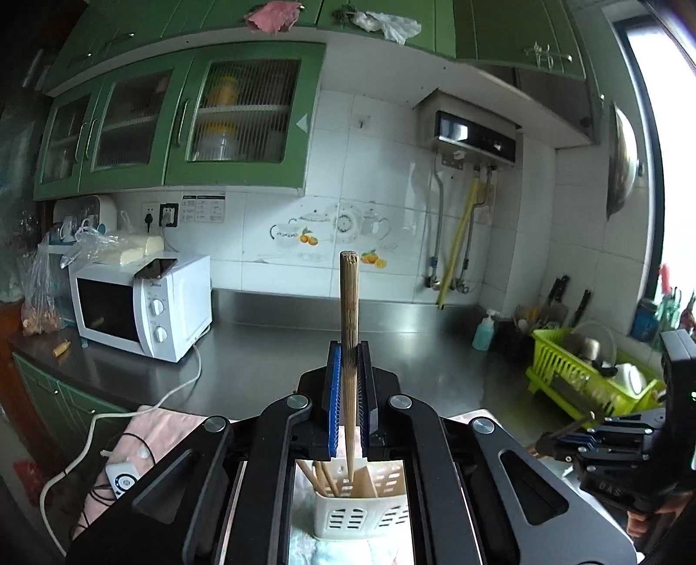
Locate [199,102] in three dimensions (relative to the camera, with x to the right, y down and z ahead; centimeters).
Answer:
(-38.1, -45.0, 48.5)

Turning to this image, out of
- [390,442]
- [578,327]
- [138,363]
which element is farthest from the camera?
[578,327]

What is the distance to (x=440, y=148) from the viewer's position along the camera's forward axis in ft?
2.709

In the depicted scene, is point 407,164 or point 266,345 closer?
point 266,345

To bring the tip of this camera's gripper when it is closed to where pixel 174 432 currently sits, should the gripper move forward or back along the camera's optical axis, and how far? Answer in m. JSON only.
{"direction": "forward", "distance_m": 0.233}

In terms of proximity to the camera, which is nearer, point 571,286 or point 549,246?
point 571,286

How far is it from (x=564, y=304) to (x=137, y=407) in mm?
1398

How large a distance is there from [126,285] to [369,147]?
2.913 ft

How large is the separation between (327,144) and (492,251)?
0.782 metres

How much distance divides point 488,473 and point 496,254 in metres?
1.109

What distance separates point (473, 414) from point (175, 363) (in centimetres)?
77.7

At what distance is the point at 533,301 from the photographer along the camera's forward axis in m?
0.969

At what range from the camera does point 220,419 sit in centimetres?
6.6

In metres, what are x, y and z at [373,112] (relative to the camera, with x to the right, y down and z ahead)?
(0.084, -0.620, 0.844)

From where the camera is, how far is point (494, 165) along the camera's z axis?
84.5 centimetres

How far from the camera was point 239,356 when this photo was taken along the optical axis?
2.334 ft

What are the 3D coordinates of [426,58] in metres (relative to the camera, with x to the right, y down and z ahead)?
(0.195, -0.572, 0.489)

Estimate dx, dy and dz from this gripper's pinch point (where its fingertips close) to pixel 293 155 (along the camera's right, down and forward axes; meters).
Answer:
(-0.129, -0.320, 0.425)

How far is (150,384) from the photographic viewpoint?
0.482 m

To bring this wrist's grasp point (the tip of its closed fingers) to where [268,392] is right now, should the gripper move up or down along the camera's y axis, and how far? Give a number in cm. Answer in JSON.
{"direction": "down", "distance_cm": 23.1}

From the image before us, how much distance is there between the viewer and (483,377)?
73.9cm

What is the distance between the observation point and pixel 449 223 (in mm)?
989

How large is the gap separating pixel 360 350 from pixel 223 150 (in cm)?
75.0

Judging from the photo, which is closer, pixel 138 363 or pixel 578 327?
pixel 138 363

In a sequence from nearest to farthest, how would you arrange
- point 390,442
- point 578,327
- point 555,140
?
point 390,442, point 578,327, point 555,140

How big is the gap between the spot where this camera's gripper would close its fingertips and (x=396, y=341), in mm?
872

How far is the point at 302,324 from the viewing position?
97.7 centimetres
